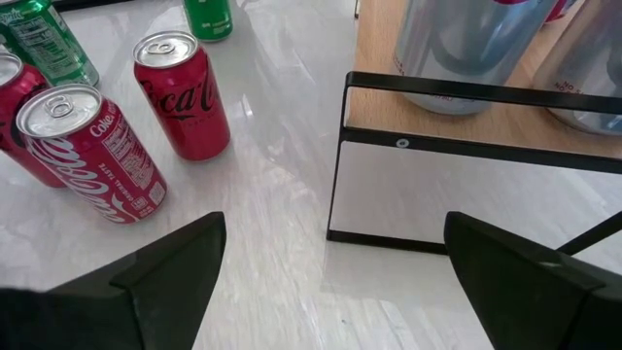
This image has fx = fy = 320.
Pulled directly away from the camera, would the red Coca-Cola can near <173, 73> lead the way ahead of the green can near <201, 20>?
No

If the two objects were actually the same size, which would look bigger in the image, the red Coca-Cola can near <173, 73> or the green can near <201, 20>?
The red Coca-Cola can

